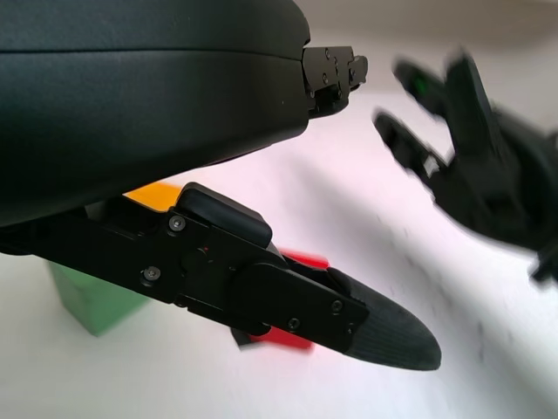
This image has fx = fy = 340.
Q1. Report the depth value at the point at (480, 100).
A1. roughly 20.1 cm

Q2. What's the distance from my viewpoint to the green block seen at (91, 296)?
A2. roughly 20.7 cm

Q3. Checking: how far is the point at (32, 317) from the green block seen at (91, 296)?
A3. roughly 6.6 cm

Q4. Which one's further back, the point at (32, 317) or the point at (294, 154)?
A4. the point at (294, 154)

Q5. What's the camera depth reading for the point at (522, 388)?
A5. roughly 25.5 cm

Q6. Does the point at (531, 333) or the point at (284, 177) sit farther from the camera?
A6. the point at (284, 177)

Q7. What distance separates the point at (531, 333) from the point at (284, 177)?
A7. roughly 28.2 cm

Q8. What distance separates the point at (480, 100) from the point at (318, 181)?
A8. roughly 23.6 cm

